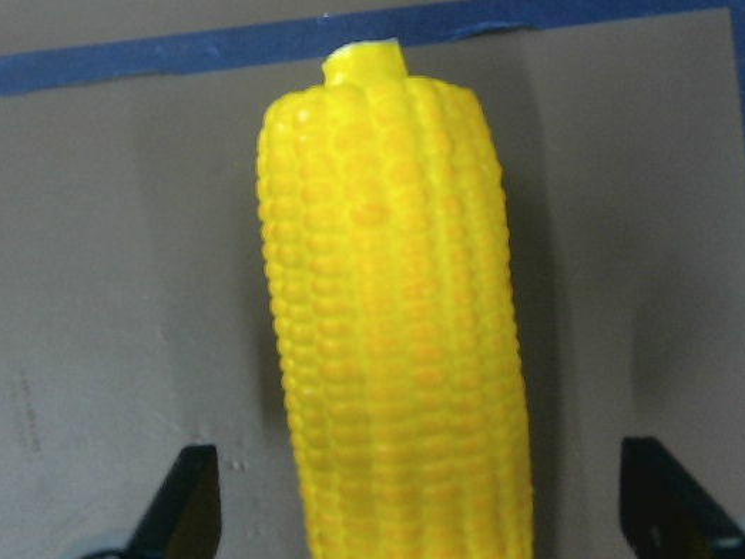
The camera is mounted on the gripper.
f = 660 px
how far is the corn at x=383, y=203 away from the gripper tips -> 7.5cm
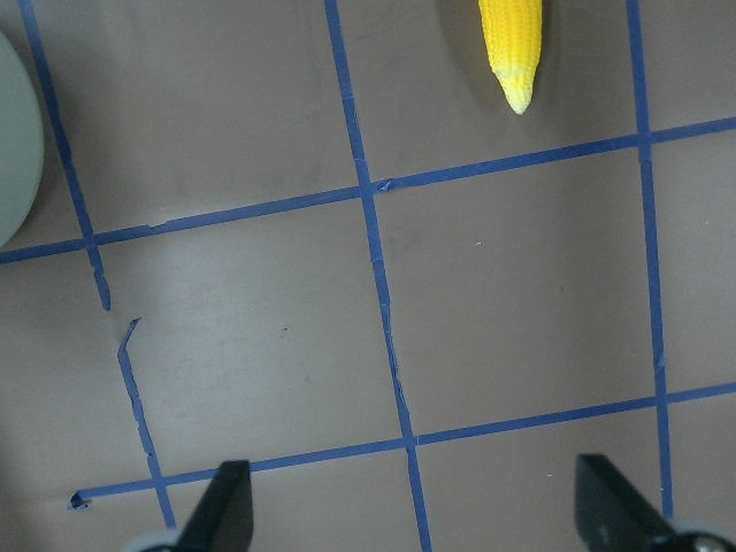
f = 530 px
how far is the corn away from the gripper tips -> 34.2cm
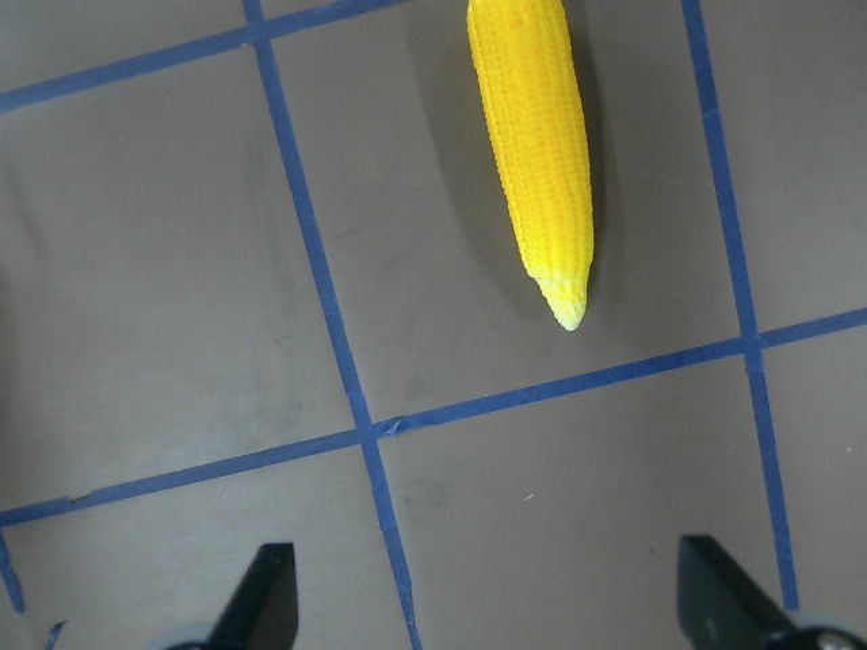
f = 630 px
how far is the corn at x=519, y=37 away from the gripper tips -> 24.4cm
